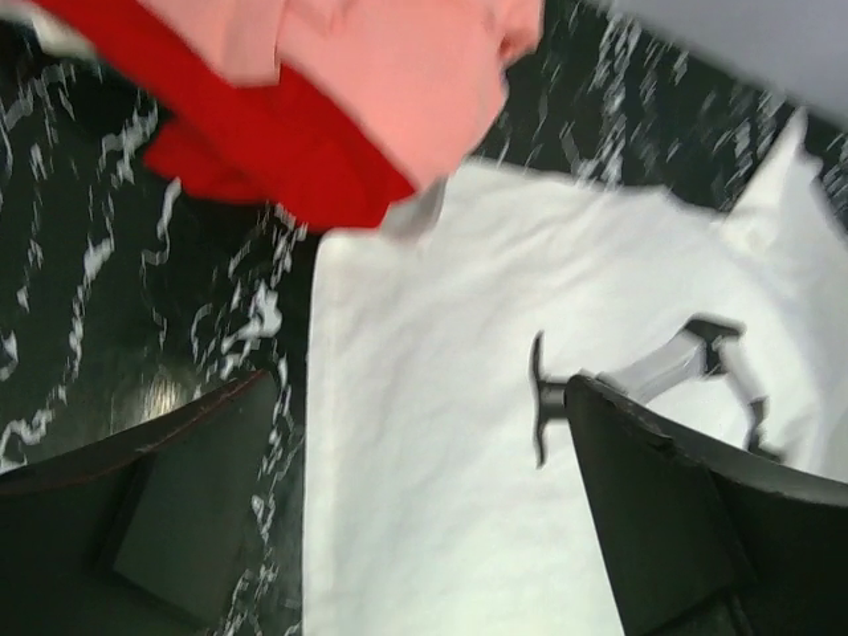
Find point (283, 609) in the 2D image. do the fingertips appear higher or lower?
Higher
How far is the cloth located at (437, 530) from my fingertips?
Approximately 31.7 cm
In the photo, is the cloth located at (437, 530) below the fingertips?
Yes
